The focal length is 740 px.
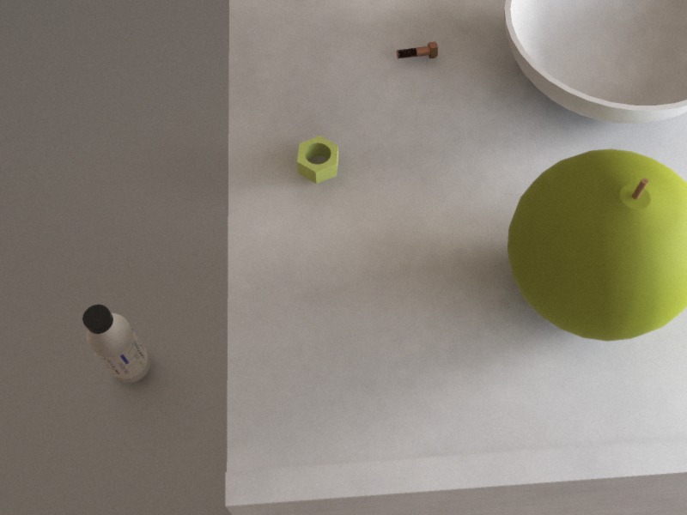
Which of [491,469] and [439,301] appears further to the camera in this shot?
[439,301]

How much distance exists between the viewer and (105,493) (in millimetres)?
864

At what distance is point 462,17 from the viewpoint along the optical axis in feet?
1.376

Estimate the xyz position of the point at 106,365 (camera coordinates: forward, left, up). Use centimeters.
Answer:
(88.1, 28.3, -12.9)

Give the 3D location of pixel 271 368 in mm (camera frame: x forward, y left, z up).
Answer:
(319, 31, -48)

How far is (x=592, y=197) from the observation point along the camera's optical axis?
0.905 ft

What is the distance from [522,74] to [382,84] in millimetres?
76

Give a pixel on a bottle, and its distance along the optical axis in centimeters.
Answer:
[116,344], 83.7 centimeters

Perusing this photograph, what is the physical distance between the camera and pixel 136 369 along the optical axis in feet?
2.977

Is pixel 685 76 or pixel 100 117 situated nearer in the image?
pixel 685 76

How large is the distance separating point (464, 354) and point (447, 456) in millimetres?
45

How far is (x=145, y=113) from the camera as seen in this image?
1.138 meters

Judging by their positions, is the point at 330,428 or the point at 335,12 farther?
the point at 335,12

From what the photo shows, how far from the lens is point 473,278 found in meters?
0.340

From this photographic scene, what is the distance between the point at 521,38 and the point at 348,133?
0.107 metres

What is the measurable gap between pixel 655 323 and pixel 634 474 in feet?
0.208

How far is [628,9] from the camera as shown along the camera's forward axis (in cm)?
41.0

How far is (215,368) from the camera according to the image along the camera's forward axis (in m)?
0.938
